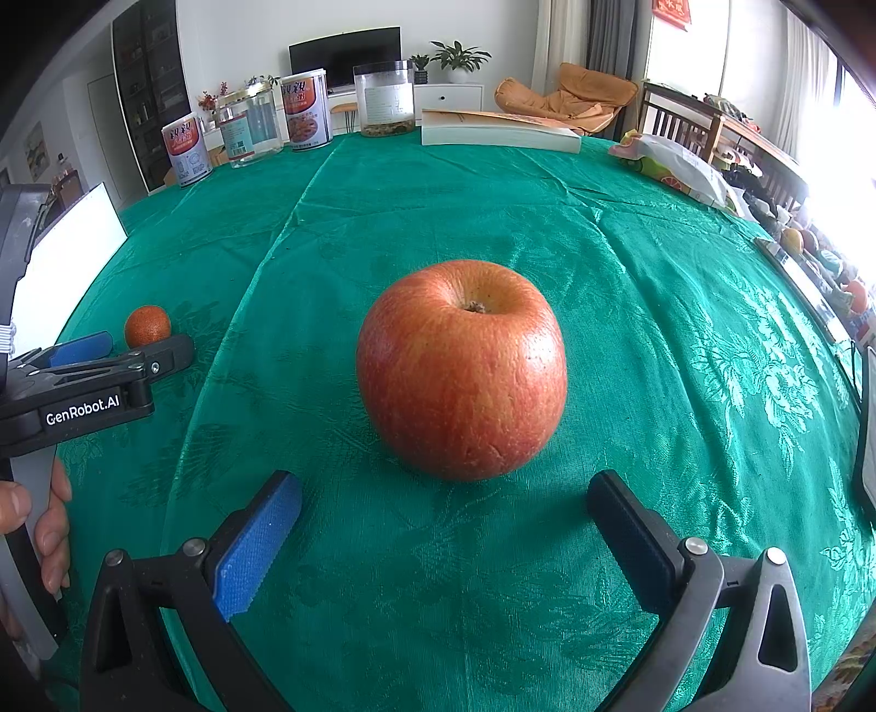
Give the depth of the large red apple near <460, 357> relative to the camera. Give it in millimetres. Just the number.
76
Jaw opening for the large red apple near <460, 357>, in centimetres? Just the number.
5.7
